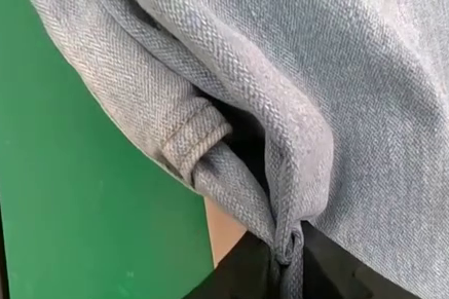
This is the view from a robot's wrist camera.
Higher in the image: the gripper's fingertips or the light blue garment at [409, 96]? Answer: The light blue garment at [409, 96].
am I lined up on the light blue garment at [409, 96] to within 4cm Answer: No.
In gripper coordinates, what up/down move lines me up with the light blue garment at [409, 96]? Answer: Up 4.4cm.
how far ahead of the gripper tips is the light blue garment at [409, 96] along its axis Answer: 3.4cm.
